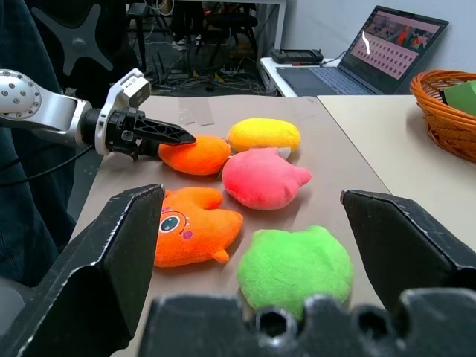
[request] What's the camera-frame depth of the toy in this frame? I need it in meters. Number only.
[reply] 0.369
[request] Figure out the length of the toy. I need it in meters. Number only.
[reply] 0.095
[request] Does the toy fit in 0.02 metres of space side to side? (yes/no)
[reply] no
